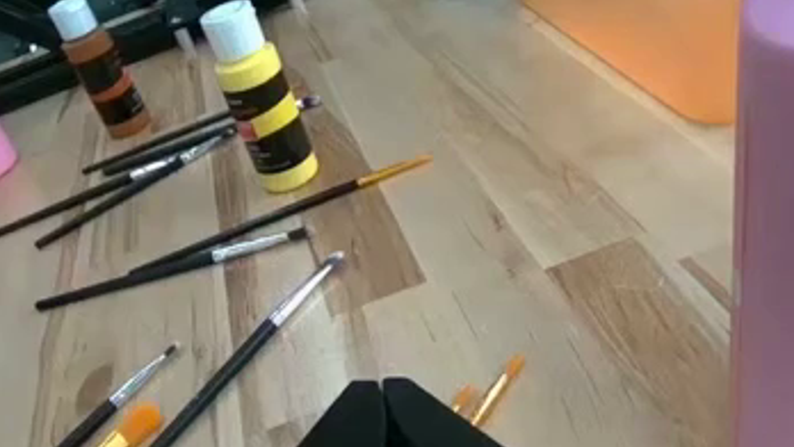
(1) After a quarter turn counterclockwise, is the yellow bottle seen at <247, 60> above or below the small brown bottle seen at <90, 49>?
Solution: Above.
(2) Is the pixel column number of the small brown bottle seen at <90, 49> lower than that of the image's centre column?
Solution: Yes.
